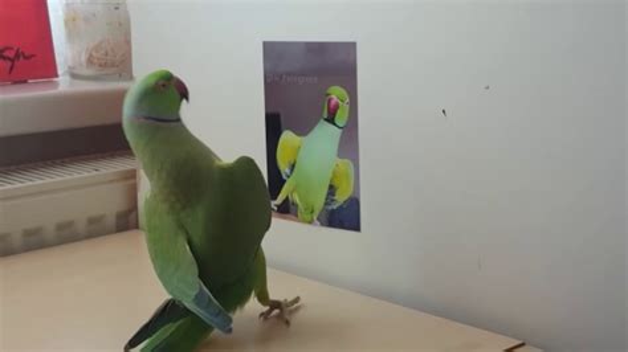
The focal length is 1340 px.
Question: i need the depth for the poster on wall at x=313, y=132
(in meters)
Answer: 1.235 m

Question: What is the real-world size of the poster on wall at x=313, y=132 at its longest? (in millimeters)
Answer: 170 mm

